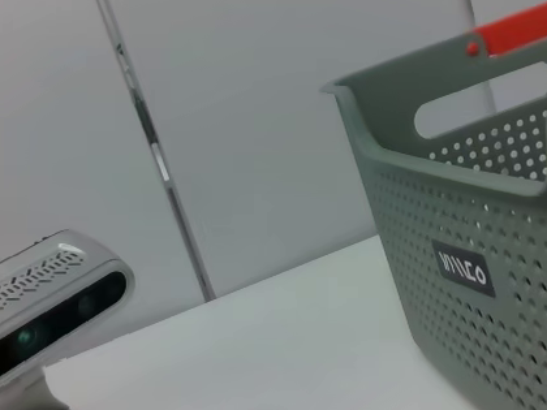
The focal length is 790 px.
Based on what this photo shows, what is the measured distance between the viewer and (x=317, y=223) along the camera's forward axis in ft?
2.708

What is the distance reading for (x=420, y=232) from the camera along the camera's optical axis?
0.436 meters

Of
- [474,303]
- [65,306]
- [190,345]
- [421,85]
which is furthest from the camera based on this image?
[190,345]

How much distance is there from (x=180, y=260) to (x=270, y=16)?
0.854 feet

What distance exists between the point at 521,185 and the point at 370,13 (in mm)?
519

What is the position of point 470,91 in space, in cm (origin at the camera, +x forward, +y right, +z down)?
(85.0, 21.1, -12.2)

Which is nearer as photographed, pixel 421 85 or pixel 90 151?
pixel 421 85

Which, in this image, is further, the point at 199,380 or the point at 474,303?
the point at 199,380

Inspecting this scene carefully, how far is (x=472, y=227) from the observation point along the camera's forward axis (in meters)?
0.366

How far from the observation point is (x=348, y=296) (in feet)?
2.282

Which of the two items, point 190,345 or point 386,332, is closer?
point 386,332

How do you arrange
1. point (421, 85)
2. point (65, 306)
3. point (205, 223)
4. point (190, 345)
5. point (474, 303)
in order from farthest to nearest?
1. point (205, 223)
2. point (190, 345)
3. point (421, 85)
4. point (474, 303)
5. point (65, 306)

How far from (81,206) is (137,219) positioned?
2.19 inches

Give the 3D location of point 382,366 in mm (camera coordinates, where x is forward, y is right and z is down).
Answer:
(553, 76, 112)

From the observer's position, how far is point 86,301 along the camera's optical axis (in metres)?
0.335

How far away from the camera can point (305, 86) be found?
2.606 feet

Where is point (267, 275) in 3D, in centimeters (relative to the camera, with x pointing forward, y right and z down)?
(82.0, -0.6, 7.3)

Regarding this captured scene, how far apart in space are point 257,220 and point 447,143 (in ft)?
0.927

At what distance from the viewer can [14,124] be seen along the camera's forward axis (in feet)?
2.420

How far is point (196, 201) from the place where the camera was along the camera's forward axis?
0.791 metres

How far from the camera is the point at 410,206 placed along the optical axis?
433 millimetres

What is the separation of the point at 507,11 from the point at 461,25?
0.048m

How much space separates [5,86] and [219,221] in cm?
24.2
